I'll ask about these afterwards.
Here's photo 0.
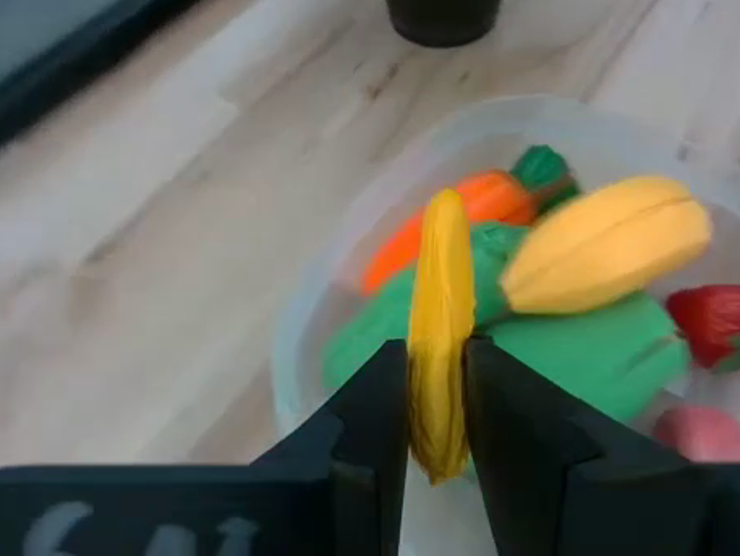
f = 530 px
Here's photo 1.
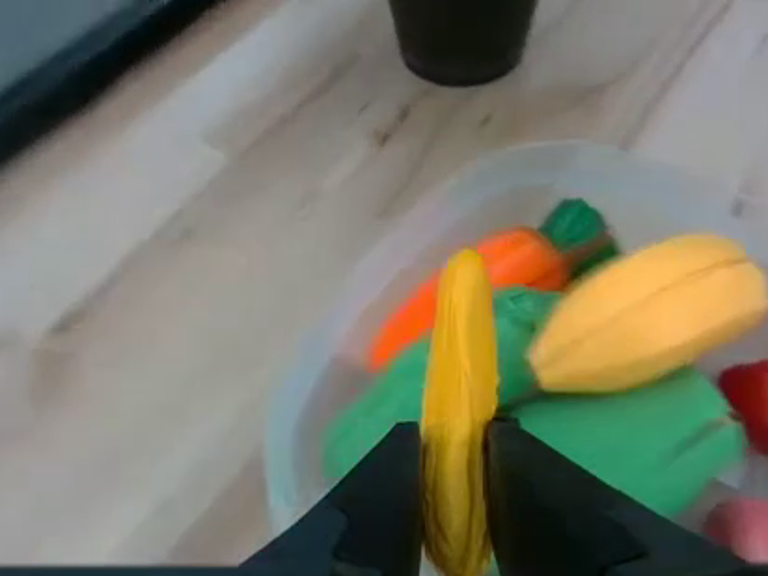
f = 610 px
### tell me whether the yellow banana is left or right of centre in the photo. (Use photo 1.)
right

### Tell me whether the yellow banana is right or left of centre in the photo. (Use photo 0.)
right

